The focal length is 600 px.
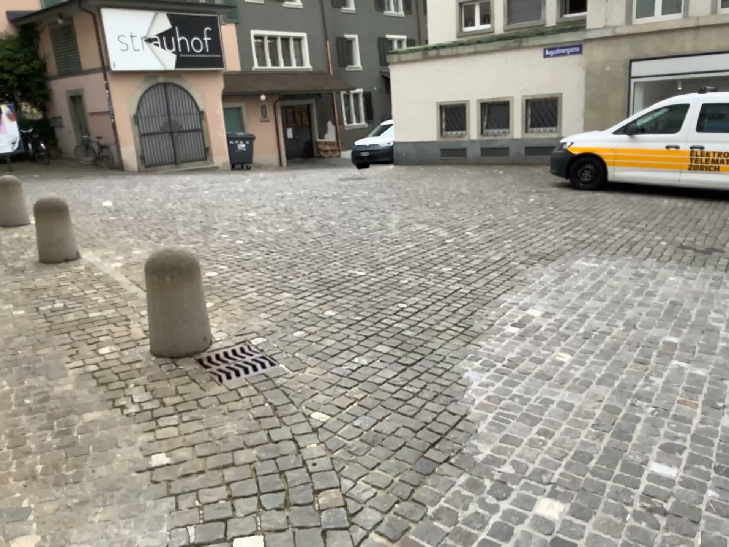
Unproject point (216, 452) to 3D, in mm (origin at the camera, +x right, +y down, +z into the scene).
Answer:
(-642, 811, 2732)

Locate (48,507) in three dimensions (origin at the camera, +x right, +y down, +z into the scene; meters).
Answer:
(-1.21, 0.91, 2.35)

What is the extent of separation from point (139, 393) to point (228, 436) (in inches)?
29.7

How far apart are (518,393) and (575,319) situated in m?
1.57

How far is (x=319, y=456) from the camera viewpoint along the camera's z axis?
2.69 metres

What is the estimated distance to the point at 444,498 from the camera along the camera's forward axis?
241 cm

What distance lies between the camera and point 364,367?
143 inches

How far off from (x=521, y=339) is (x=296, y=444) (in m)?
2.00

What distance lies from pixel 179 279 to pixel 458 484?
2.19 meters

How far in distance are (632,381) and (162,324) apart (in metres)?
2.86

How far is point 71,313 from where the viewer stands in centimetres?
469

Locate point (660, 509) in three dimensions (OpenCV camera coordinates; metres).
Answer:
(1.20, 0.93, 2.39)

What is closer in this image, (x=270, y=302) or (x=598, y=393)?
(x=598, y=393)

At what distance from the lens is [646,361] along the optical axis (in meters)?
3.83

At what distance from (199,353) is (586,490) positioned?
2.42 metres

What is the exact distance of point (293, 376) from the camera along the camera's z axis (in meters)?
3.50

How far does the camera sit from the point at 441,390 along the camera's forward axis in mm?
3340

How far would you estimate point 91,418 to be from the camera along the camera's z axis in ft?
10.0

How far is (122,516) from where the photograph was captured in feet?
7.55
